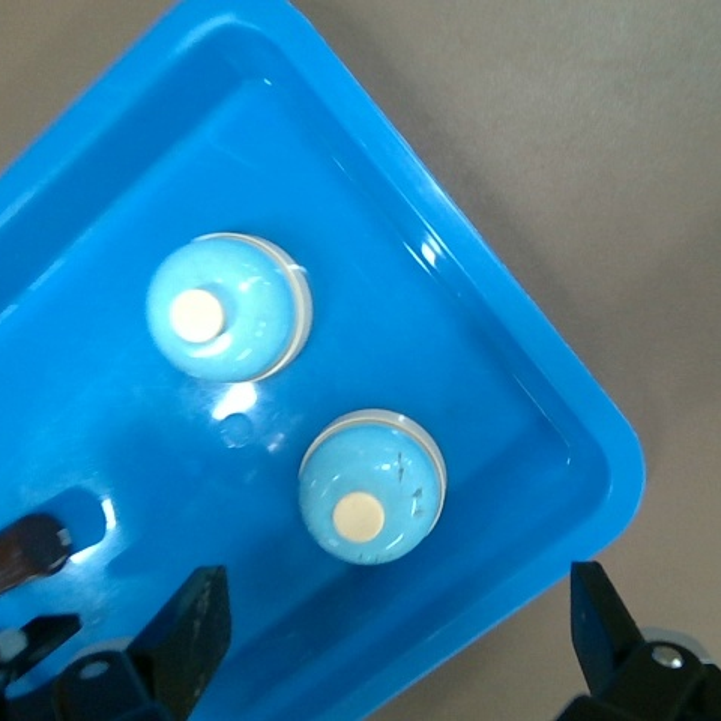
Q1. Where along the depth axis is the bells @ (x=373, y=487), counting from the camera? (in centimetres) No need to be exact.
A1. The bells @ (x=373, y=487) sits about 23 centimetres away.

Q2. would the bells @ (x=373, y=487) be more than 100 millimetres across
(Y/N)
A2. N

